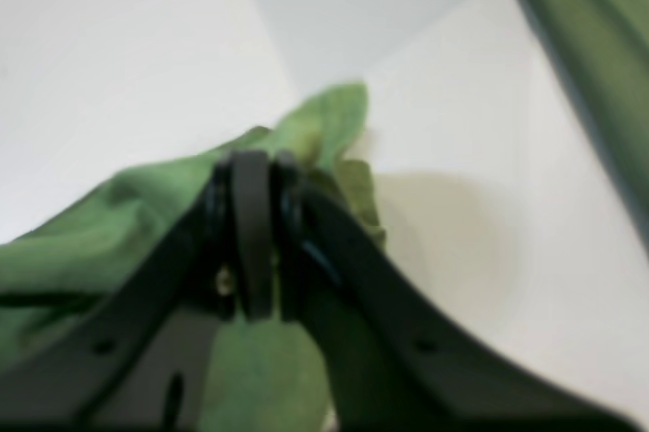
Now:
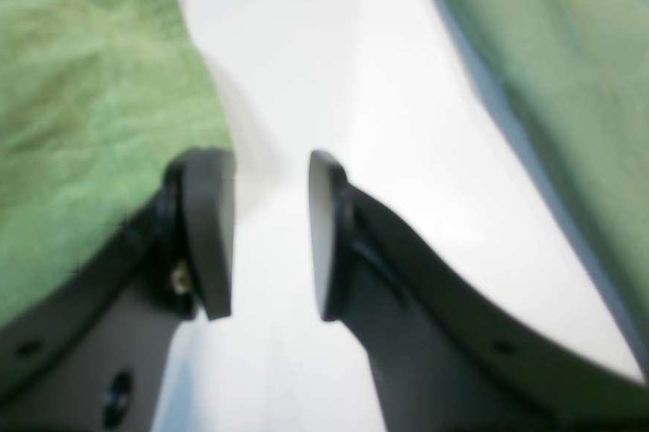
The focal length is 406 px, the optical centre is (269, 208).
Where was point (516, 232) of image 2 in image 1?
out of view
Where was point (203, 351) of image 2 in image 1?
out of view
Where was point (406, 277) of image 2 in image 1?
on the gripper
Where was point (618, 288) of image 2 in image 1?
out of view
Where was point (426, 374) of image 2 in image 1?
on the gripper
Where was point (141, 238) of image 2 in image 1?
on the gripper
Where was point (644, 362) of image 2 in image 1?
out of view
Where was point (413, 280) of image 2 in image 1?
on the gripper
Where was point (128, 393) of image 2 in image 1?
on the gripper
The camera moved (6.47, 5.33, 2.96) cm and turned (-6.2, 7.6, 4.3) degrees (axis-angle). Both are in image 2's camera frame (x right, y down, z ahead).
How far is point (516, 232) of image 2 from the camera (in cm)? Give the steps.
Same point in image 1: out of view, so can't triangulate
Estimated depth: about 18.0 cm
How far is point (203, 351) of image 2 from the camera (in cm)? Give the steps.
Same point in image 1: out of view, so can't triangulate
Estimated depth: about 15.6 cm
